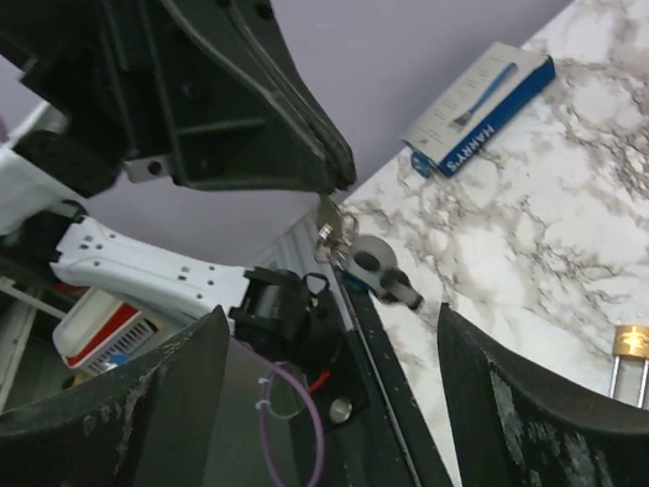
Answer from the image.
**Question:** Looking at this photo, what's the depth of point <586, 111>?
**Answer:** 54.2cm

**Question:** What depth does the camera see point <167, 261> at?
**Answer:** 51.9cm

**Question:** Give the depth of point <525, 84> relative to the camera.
**Answer:** 60.1cm

**Question:** Let me know the depth of point <9, 345>.
**Answer:** 233.2cm

**Question:** Report the point-to-point distance between point <95, 261> and point <240, 305>.
**Answer:** 15.3cm

